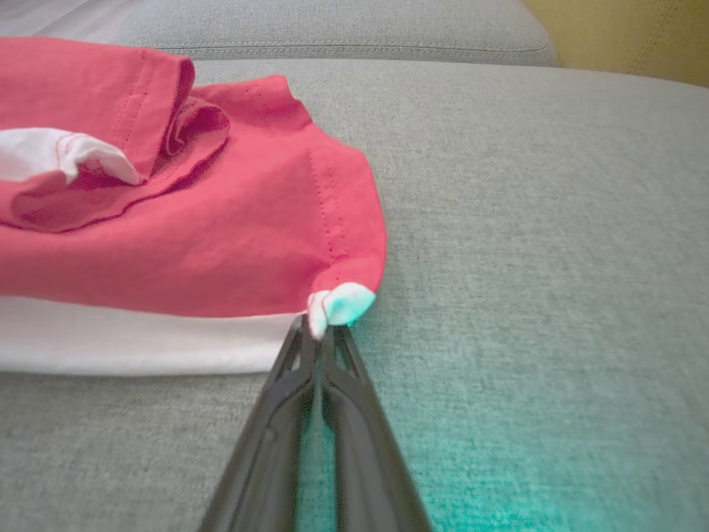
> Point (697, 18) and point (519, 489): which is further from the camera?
point (697, 18)
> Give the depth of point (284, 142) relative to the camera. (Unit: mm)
roughly 154 mm
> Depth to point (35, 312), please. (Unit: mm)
roughly 90 mm
